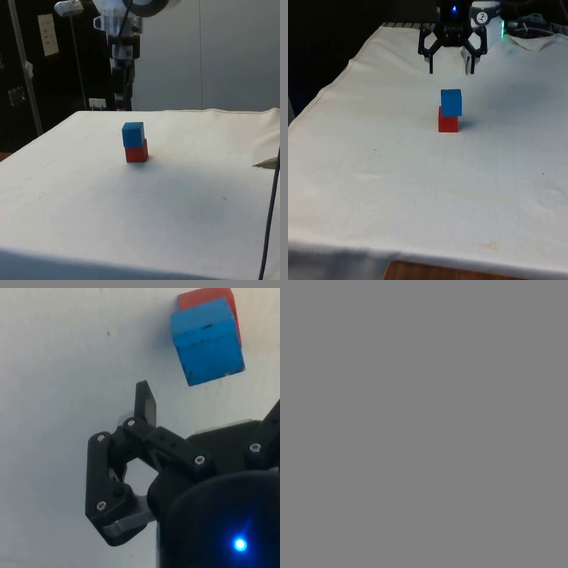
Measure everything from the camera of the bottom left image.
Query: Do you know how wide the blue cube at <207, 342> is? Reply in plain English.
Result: Around 4.8 cm, I'd say.
